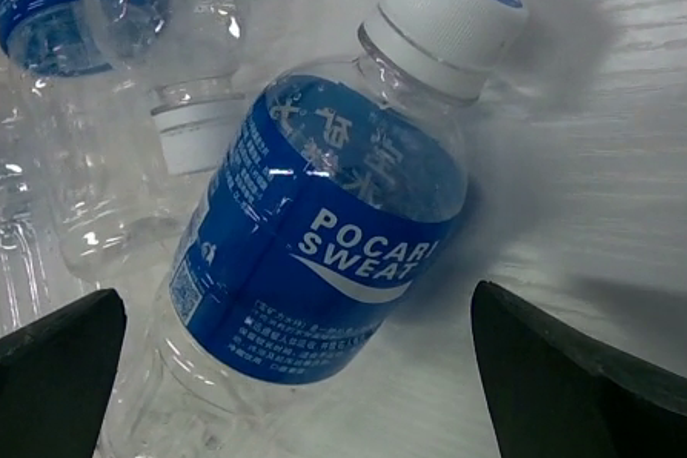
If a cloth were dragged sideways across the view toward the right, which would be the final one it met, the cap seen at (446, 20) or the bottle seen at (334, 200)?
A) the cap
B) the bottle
A
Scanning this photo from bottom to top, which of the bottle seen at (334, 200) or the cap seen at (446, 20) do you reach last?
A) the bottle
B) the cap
B
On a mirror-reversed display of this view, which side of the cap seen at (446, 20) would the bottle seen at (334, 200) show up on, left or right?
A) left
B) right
B
